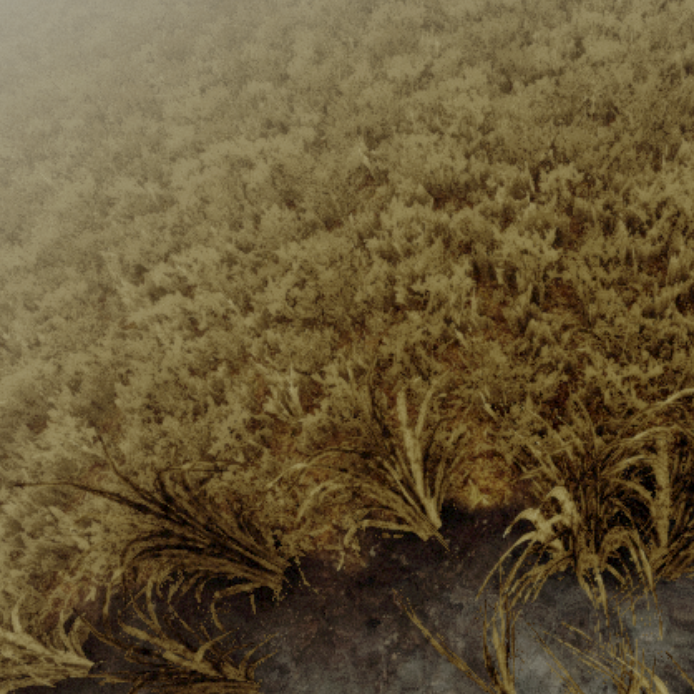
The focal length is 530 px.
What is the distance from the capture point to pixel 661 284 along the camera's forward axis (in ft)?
14.5

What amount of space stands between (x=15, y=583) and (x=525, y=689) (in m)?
3.73

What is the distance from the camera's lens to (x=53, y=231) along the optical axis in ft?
25.2

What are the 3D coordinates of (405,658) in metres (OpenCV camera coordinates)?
(0.40, 2.03, 3.46)

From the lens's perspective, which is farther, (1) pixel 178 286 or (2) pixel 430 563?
(1) pixel 178 286

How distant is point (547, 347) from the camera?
163 inches

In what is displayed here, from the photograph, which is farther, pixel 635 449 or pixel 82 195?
pixel 82 195

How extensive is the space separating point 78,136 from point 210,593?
9.33 meters

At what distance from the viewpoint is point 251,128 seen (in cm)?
825

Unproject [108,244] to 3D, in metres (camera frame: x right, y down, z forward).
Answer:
(-2.99, -1.31, 7.24)

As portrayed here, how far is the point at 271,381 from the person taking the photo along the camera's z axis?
4.96m

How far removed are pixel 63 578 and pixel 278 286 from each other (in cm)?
312

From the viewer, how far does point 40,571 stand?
4723 millimetres

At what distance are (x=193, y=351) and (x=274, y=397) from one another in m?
1.22

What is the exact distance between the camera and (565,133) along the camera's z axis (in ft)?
18.6

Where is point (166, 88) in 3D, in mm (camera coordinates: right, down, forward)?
(-3288, -4832, 10393)

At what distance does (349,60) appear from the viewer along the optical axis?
8.28 m

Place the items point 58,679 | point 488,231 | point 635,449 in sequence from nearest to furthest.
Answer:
point 635,449
point 58,679
point 488,231

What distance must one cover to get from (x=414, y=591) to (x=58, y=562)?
3.01 m

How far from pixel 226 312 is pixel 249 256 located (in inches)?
28.5

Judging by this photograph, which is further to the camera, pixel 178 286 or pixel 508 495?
pixel 178 286

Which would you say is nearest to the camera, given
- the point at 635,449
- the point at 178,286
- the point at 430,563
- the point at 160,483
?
the point at 635,449

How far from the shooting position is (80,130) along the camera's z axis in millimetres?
10521
